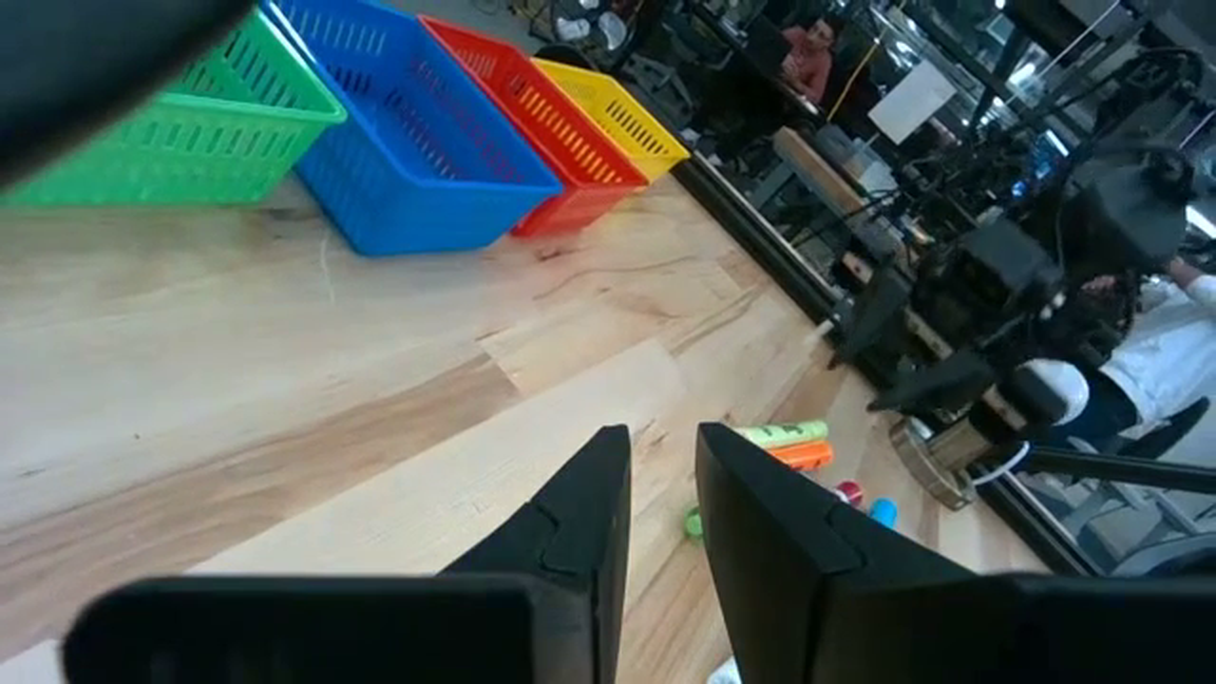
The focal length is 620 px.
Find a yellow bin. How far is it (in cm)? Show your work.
Pixel: (593, 88)
Opposite edges: (570, 67), (669, 166)
Size in pixels = √((669 − 570)² + (166 − 67)²) = 140 px
Physical size ≈ 12.5 cm
Depth = focal length × physical size / size in pixels = 620 × 12.5 / 140 = 55.4 cm
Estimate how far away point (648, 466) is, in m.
0.318
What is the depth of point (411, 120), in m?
0.375
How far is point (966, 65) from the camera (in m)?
3.712
